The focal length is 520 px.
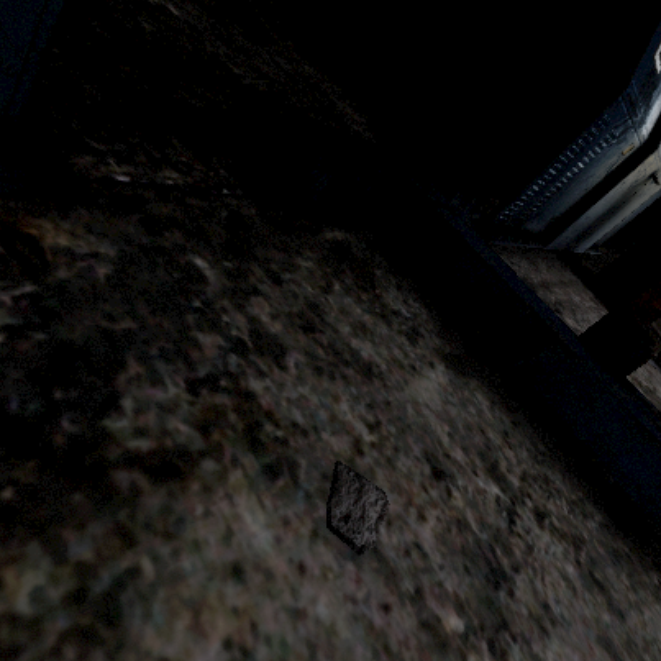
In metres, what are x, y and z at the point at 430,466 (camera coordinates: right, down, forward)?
(0.23, 0.32, 1.22)

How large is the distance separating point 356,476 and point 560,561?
2.22 ft

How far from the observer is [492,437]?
1.53 metres

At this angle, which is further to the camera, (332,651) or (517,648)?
(517,648)

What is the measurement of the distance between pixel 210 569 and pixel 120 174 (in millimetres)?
899

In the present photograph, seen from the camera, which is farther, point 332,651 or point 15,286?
point 15,286

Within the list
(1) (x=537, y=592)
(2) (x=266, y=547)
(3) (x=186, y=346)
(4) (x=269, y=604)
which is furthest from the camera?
(1) (x=537, y=592)

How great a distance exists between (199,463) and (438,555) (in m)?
0.53

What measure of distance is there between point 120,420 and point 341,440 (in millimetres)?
462

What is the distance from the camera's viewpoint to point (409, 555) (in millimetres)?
980

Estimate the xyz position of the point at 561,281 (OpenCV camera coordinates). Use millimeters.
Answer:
(1739, -364, 4008)

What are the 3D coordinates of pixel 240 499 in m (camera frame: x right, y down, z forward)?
(-0.14, 0.27, 0.82)

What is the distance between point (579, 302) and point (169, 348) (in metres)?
3.64

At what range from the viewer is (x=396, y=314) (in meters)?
1.67

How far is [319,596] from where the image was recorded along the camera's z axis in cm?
79

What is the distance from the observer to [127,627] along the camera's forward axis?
1.96 feet

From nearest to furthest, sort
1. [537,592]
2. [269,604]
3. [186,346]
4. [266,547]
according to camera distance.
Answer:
[269,604] → [266,547] → [186,346] → [537,592]

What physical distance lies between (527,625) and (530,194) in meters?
2.80

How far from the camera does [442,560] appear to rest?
1.03 m

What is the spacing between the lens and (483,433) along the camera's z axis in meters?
1.50

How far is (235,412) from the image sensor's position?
3.07 ft

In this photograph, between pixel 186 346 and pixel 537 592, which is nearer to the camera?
pixel 186 346

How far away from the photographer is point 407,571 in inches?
37.4
